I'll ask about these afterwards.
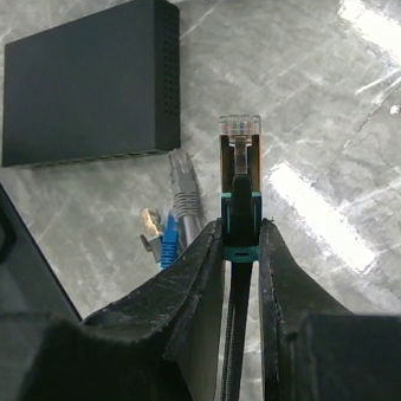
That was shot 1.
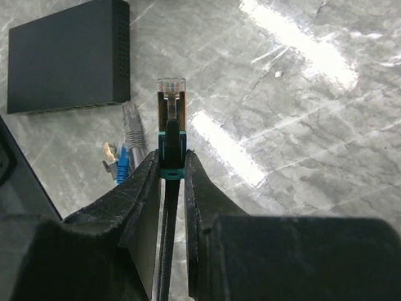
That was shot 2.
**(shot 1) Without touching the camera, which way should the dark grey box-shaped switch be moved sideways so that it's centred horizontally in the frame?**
right

